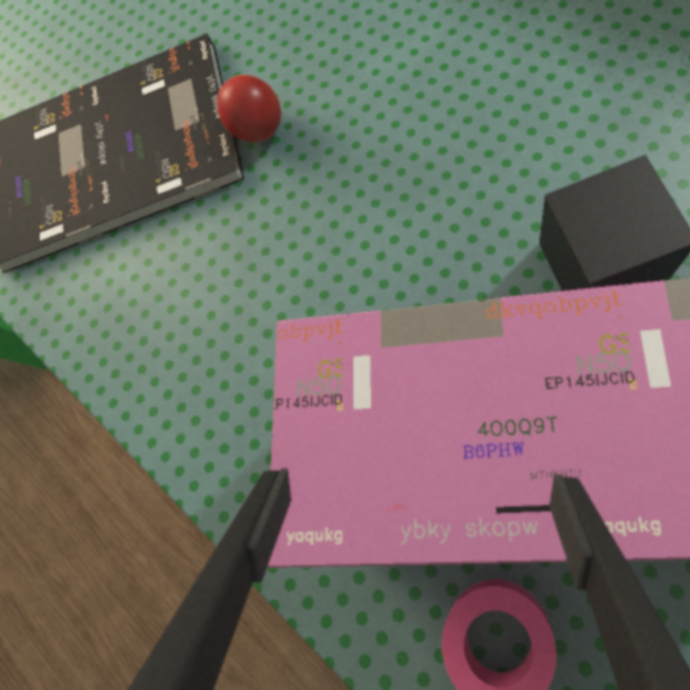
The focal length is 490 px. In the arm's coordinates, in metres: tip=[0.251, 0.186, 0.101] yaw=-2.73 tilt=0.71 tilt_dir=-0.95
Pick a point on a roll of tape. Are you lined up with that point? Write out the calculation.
Roll of tape: at (521, 607)
Going straight down, the gripper lands at: (449, 486)
Error right in the image ~ 0.025 m
Error up in the image ~ -0.055 m
Image right, in the arm's axes = (cos(yaw), sin(yaw)) = (cos(-2.73), sin(-2.73)) = (-0.916, -0.400)
Image up, in the arm's axes = (-sin(yaw), cos(yaw)) = (0.400, -0.916)
Move = error right * image right + error up * image up = 0.025 * (-0.916, -0.400) + (-0.055) * (0.400, -0.916) = (-0.045, 0.040) m
Goal = tip + move = (0.251, 0.186) + (-0.045, 0.040) = (0.206, 0.226) m
Distance to move = sqrt((-0.045)**2 + 0.040**2) = 0.060 m
Lined up (within 0.02 m)? 0.060 >= 0.02, so no
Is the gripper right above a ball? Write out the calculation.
Ball: at (249, 108)
Going straight down, the gripper lands at: (449, 486)
Error right in the image ~ -0.141 m
Error up in the image ~ 0.238 m
Image right, in the arm's axes = (cos(yaw), sin(yaw)) = (cos(-2.73), sin(-2.73)) = (-0.916, -0.400)
Image up, in the arm's axes = (-sin(yaw), cos(yaw)) = (0.400, -0.916)
Move = error right * image right + error up * image up = -0.141 * (-0.916, -0.400) + 0.238 * (0.400, -0.916) = (0.224, -0.162) m
Goal = tip + move = (0.251, 0.186) + (0.224, -0.162) = (0.475, 0.024) m
Distance to move = sqrt(0.224**2 + (-0.162)**2) = 0.276 m
Lined up (within 0.02 m)? 0.276 >= 0.02, so no
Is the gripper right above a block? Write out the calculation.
Block: at (614, 229)
Going straight down, the gripper lands at: (449, 486)
Error right in the image ~ 0.075 m
Error up in the image ~ 0.122 m
Image right, in the arm's axes = (cos(yaw), sin(yaw)) = (cos(-2.73), sin(-2.73)) = (-0.916, -0.400)
Image up, in the arm's axes = (-sin(yaw), cos(yaw)) = (0.400, -0.916)
Move = error right * image right + error up * image up = 0.075 * (-0.916, -0.400) + 0.122 * (0.400, -0.916) = (-0.020, -0.142) m
Goal = tip + move = (0.251, 0.186) + (-0.020, -0.142) = (0.231, 0.044) m
Distance to move = sqrt((-0.020)**2 + (-0.142)**2) = 0.143 m
Lined up (within 0.02 m)? 0.143 >= 0.02, so no
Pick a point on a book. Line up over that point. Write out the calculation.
Book: at (107, 155)
Going straight down, the gripper lands at: (449, 486)
Error right in the image ~ -0.270 m
Error up in the image ~ 0.234 m
Image right, in the arm's axes = (cos(yaw), sin(yaw)) = (cos(-2.73), sin(-2.73)) = (-0.916, -0.400)
Image up, in the arm's axes = (-sin(yaw), cos(yaw)) = (0.400, -0.916)
Move = error right * image right + error up * image up = -0.270 * (-0.916, -0.400) + 0.234 * (0.400, -0.916) = (0.341, -0.106) m
Goal = tip + move = (0.251, 0.186) + (0.341, -0.106) = (0.592, 0.080) m
Distance to move = sqrt(0.341**2 + (-0.106)**2) = 0.357 m
Lined up to begin with (within 0.02 m)? 0.357 >= 0.02, so no
